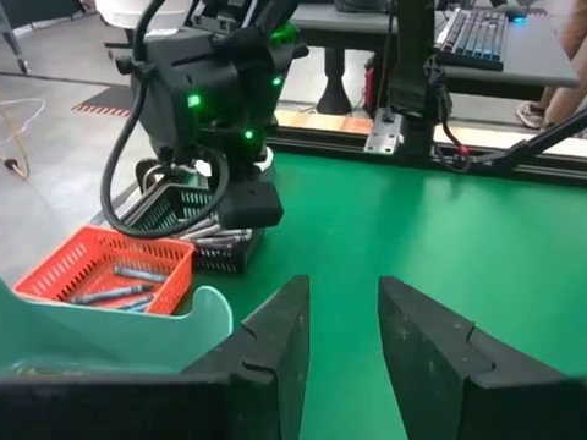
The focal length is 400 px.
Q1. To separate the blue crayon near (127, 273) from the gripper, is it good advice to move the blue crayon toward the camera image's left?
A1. yes

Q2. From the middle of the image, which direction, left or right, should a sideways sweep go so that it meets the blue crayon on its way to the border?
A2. left

